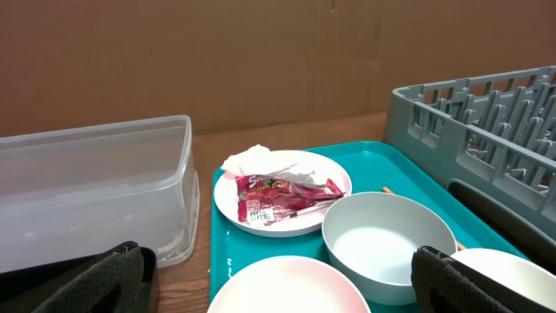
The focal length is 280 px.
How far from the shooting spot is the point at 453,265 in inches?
3.01

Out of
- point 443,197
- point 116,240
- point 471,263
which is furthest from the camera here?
point 443,197

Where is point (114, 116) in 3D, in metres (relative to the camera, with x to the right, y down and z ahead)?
(-0.336, -0.085, 0.572)

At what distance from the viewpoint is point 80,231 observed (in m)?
0.266

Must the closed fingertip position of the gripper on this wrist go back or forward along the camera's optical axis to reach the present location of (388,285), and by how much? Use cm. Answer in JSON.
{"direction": "forward", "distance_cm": 12.3}

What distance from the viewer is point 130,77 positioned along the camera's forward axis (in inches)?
21.36

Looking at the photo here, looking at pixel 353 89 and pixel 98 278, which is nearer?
pixel 98 278

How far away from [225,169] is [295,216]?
117 mm

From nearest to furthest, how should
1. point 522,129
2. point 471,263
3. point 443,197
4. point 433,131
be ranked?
point 471,263 → point 443,197 → point 433,131 → point 522,129

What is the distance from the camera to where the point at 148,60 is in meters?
0.531

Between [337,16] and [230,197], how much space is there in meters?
0.407

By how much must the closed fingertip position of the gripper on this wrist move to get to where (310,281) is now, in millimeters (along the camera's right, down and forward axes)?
(28, 72, 146)

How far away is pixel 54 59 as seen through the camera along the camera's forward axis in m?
0.510

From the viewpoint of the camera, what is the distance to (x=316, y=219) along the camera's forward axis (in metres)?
0.348

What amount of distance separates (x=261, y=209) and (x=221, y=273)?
0.094 meters

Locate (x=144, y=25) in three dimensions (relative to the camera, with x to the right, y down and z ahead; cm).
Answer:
(-24.1, -23.7, 50.3)

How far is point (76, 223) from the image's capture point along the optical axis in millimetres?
260

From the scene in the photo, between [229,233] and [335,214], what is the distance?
0.130 m

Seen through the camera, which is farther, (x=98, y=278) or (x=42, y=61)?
(x=42, y=61)

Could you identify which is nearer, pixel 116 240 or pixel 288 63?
pixel 116 240

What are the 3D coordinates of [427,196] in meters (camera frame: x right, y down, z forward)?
(0.201, 0.053, 0.378)

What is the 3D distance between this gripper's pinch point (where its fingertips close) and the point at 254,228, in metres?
0.235

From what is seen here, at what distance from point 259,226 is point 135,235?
133mm

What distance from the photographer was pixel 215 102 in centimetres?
58.8

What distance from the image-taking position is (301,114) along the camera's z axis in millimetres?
632

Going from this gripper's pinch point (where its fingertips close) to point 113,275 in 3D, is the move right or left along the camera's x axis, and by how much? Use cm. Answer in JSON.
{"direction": "left", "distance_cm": 4.6}

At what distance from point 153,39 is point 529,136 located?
68.1 cm
